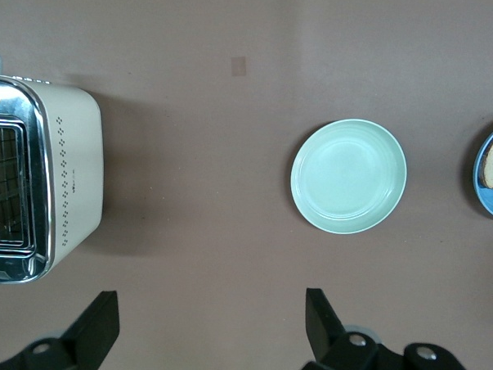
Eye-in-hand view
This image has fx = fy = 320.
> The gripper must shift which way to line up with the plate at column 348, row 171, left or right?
Right, no doubt.
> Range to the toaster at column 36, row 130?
The depth is 34.8 cm.
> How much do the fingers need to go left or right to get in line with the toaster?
Roughly 20.9 cm to the left.
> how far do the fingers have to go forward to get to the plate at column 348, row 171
That'd be 38.8 cm.
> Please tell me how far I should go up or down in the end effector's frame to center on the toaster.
Go 9.7 cm up.
